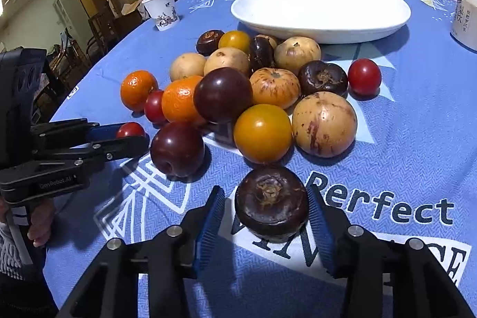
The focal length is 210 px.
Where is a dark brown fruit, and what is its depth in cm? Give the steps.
Location: (271, 201)
Opposite edges: (248, 229), (297, 176)
Span in pixels = sqrt((297 - 248)^2 + (229 - 176)^2) = 72 px
Real span: about 3.9 cm
Depth = focal length * real span / span in pixels = 210 * 3.9 / 72 = 11.4 cm
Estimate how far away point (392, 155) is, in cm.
13.0
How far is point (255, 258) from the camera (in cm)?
10.6
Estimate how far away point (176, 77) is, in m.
0.20
